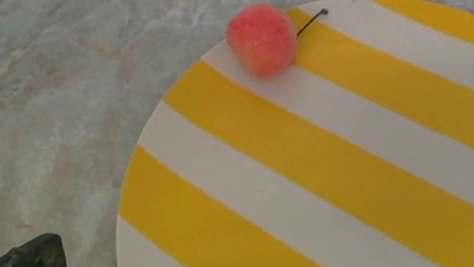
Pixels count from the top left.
need distance the red fruit seen at (259, 35) to the plate seen at (363, 218)
I need it in metres. Format: JSON
=> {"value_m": 0.111}
width of the red fruit seen at (259, 35), in metres? Format: JSON
=> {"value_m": 0.037}
So how far away from us is the red fruit seen at (259, 35) in this picture, in metres? Format: JSON
=> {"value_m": 0.285}
